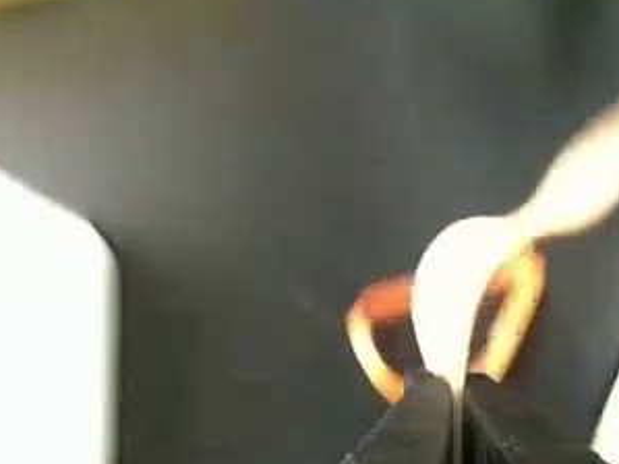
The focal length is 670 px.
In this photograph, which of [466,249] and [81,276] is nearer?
[466,249]

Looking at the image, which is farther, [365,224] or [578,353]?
[365,224]

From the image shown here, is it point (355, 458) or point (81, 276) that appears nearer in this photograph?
point (355, 458)

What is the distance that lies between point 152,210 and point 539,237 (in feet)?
0.470

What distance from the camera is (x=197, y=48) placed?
0.273 meters

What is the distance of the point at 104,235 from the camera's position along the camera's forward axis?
0.881ft

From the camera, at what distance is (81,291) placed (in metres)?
0.241

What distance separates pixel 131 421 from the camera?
0.246 m

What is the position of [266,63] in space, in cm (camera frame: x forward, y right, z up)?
(26.0, -1.5, 6.3)

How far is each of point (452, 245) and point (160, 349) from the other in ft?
0.366

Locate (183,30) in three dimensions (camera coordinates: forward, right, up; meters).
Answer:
(0.278, -0.048, 0.079)

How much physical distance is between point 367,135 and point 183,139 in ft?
0.240

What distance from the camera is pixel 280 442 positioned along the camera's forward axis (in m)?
0.223

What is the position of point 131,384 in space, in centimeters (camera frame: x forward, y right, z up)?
(24.9, -6.4, -5.6)

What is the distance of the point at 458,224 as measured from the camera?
21.9cm

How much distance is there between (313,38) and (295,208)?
6.5cm

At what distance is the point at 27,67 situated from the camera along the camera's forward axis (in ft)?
0.990

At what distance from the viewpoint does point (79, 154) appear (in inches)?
11.08

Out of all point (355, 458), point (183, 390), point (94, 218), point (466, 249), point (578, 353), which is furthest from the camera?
point (94, 218)

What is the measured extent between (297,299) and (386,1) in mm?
113

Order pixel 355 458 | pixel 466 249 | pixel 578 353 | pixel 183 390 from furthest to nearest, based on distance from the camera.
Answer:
pixel 183 390 → pixel 466 249 → pixel 578 353 → pixel 355 458

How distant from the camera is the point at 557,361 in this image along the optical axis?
0.197m

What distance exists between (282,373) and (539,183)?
0.350 ft
